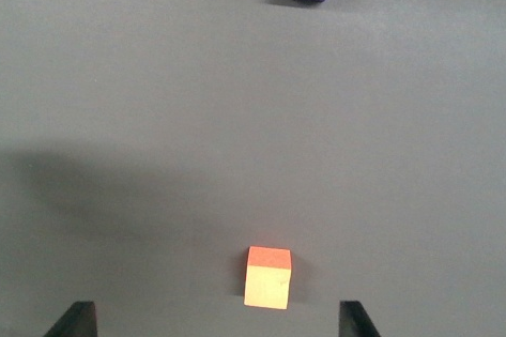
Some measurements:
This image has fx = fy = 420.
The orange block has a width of 6.0 centimetres.
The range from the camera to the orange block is 56.7 centimetres.
